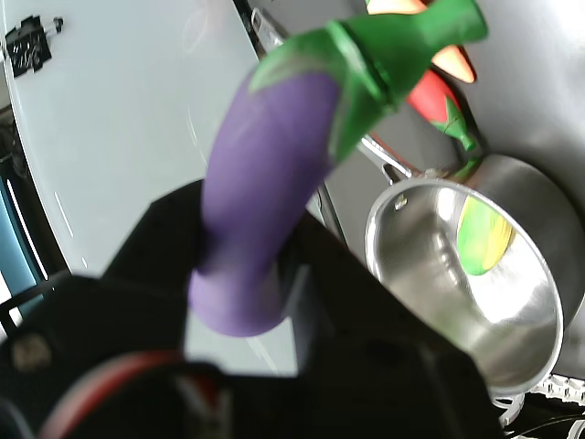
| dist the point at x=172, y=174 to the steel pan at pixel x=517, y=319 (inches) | 19 |
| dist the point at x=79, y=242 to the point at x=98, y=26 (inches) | 12 |
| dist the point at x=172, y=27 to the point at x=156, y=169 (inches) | 8 |
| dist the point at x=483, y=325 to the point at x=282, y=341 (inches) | 13 |
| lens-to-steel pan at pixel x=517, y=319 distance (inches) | 13 |
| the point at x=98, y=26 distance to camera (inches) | 18 |
